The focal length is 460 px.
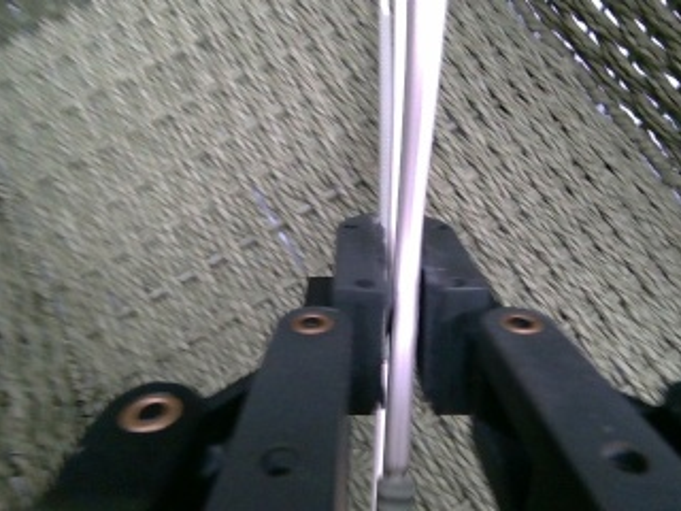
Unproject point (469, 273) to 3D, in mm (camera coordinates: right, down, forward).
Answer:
(25, 3, 88)

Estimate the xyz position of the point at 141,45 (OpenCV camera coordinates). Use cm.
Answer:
(-9.3, -9.8, 22.0)

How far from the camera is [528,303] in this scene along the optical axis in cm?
18.1

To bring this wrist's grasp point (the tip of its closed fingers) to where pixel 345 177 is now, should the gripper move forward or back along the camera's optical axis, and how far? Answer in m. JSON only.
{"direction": "forward", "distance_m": 0.087}

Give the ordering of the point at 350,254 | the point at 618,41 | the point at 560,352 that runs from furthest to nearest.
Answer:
the point at 618,41 → the point at 350,254 → the point at 560,352

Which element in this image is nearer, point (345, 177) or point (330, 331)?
point (330, 331)

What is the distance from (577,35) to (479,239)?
10.5 centimetres

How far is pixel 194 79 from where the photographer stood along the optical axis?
0.702 feet

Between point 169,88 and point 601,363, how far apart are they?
21.8cm

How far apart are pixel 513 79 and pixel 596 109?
40 millimetres

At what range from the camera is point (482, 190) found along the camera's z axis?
0.640ft

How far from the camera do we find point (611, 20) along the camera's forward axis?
18.5 cm

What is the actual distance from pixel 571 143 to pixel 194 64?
0.175 metres

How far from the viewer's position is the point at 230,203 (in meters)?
0.196

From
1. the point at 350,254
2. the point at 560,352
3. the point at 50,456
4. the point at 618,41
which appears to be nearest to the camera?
the point at 560,352

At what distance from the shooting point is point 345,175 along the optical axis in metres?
0.199

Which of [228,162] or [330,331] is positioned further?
[228,162]

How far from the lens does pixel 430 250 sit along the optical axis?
3.78 inches

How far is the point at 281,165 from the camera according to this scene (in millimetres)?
201

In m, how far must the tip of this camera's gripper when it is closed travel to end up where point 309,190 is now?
0.095

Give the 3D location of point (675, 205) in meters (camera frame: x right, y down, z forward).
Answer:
(0.144, -0.022, 0.190)

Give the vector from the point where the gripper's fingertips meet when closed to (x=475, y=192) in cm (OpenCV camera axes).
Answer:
(4.3, -2.9, 8.4)

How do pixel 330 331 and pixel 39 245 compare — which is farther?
pixel 39 245

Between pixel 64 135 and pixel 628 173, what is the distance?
248 mm

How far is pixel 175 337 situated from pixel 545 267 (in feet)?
0.493

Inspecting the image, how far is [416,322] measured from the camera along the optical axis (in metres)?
0.088

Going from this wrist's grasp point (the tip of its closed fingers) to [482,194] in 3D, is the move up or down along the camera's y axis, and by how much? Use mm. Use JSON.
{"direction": "up", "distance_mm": 28}
